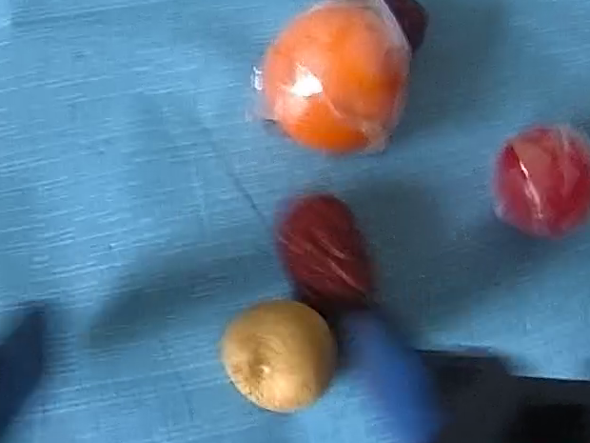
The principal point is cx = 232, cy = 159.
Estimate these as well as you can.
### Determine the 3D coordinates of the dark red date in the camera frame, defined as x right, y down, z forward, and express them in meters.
(0.028, 0.026, 0.167)

